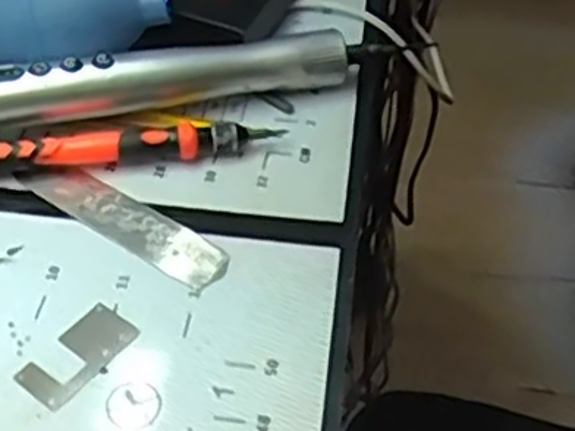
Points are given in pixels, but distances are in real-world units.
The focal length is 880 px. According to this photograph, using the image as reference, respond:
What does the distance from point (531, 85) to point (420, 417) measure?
112.5 centimetres

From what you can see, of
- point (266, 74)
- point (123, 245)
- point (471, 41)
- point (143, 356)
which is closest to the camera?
point (143, 356)

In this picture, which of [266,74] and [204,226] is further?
[266,74]

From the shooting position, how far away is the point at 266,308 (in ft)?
0.973

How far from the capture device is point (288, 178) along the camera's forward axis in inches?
13.35

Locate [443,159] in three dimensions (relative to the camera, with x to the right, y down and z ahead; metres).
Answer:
(0.237, -0.086, 1.356)

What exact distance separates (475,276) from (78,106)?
975mm

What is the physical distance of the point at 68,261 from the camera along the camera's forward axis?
1.010 feet

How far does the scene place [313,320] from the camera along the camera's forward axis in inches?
11.51

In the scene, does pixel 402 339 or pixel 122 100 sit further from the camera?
pixel 402 339

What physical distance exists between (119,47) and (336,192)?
102mm

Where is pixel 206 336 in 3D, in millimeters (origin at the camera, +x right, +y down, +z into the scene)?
(-27, 40, 288)

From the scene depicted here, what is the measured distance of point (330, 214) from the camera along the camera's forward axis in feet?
1.067

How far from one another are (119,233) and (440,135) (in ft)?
3.698

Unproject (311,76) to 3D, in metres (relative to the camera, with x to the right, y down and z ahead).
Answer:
(0.010, -0.057, 0.363)

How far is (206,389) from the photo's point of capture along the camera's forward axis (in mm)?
275

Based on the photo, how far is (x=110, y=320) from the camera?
0.956 ft

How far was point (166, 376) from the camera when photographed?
277 mm

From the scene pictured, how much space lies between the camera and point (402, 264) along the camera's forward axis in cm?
122.3

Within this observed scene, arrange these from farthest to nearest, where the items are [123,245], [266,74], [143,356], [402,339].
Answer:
1. [402,339]
2. [266,74]
3. [123,245]
4. [143,356]

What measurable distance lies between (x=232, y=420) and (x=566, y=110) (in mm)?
1342

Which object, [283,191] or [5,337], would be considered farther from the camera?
[283,191]

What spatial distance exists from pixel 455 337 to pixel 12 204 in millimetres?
914
